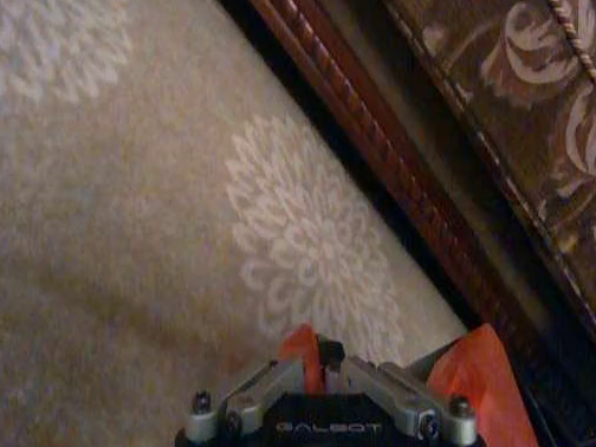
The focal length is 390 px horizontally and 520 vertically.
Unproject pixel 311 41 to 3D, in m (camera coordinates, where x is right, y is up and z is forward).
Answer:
(0.024, 0.238, 0.669)

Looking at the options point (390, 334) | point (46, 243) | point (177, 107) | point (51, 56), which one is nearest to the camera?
point (46, 243)

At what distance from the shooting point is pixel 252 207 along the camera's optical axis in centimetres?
57.9

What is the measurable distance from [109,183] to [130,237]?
0.051m

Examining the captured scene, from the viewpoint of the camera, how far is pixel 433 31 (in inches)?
22.25

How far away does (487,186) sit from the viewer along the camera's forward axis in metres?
0.767

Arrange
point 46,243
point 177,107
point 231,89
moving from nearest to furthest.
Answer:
1. point 46,243
2. point 177,107
3. point 231,89

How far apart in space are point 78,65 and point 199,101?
170mm

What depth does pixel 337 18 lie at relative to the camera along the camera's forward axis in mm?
661

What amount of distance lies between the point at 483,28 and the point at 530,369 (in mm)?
725

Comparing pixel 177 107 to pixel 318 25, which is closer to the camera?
pixel 177 107

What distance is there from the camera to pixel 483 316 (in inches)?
35.95

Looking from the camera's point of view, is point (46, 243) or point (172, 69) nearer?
point (46, 243)

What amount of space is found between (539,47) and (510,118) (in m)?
0.085

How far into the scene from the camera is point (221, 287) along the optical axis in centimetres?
48.1

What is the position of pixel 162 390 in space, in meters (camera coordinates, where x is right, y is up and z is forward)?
(-0.134, -0.124, 0.380)

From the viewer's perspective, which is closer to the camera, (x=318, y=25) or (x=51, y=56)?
(x=51, y=56)

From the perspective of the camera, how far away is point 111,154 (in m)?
0.439

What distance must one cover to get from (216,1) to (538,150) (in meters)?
0.596

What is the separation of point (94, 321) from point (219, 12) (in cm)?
50.7

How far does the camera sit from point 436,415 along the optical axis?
0.128 metres

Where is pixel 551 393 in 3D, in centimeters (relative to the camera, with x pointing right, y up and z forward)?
(67.6, -33.9, 101.9)

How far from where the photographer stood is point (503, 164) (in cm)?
64.7
